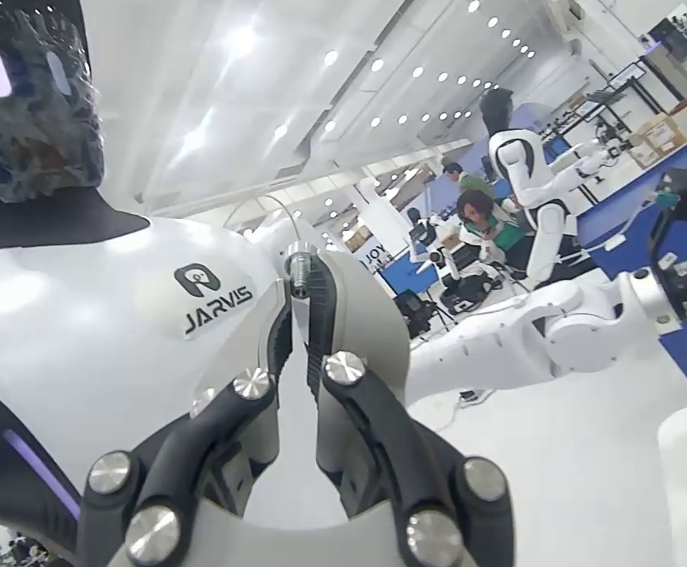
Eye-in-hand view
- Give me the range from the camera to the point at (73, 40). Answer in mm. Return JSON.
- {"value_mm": 293}
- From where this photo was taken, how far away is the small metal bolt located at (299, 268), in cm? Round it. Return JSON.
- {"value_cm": 13}
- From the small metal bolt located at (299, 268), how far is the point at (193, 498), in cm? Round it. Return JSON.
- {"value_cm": 8}
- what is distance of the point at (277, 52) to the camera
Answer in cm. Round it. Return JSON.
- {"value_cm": 475}
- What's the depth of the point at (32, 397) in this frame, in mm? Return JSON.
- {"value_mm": 196}
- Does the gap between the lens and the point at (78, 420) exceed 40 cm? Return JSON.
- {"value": false}
